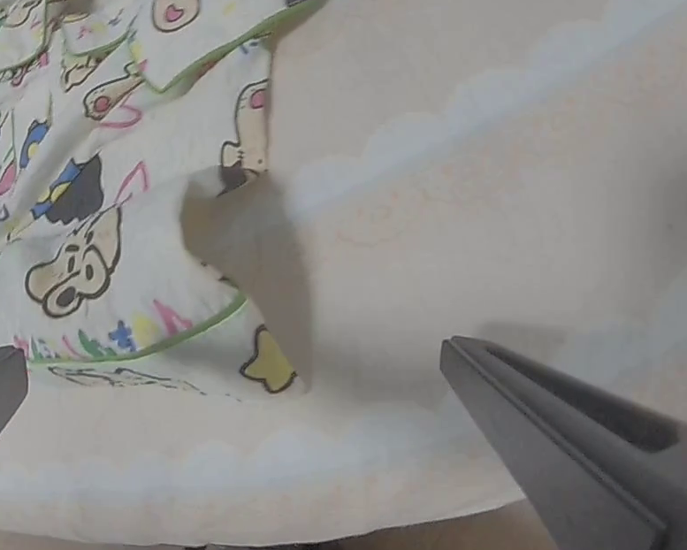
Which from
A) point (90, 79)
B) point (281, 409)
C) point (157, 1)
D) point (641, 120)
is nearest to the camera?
point (641, 120)

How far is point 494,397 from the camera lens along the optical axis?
0.291 feet

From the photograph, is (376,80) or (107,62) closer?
(376,80)

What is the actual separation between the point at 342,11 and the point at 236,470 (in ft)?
0.555

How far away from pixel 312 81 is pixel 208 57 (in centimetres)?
4.5

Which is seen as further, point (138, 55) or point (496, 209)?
point (138, 55)

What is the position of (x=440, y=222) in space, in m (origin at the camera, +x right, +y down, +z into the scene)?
(0.028, -0.014, 0.135)

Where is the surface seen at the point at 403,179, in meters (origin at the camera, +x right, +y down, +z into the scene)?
(0.019, -0.028, 0.140)

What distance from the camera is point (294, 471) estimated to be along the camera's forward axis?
0.481ft

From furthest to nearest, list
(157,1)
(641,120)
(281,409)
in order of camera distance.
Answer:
(157,1) > (281,409) > (641,120)

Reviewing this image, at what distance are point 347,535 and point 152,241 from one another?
0.109 metres

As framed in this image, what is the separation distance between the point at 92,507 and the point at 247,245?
0.433 feet

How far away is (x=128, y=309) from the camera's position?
123 millimetres

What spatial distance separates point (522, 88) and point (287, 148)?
3.13 inches

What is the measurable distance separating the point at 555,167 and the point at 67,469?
21.2 centimetres

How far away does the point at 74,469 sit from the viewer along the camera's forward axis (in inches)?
6.83

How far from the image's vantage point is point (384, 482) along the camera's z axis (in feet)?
0.458

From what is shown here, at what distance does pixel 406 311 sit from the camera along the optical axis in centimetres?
13.5

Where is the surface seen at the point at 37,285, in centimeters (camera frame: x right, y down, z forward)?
(-9.9, 0.9, 13.2)

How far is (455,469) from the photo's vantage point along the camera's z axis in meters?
0.133

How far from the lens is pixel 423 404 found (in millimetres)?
132

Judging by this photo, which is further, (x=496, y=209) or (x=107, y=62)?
(x=107, y=62)

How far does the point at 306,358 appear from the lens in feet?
0.470
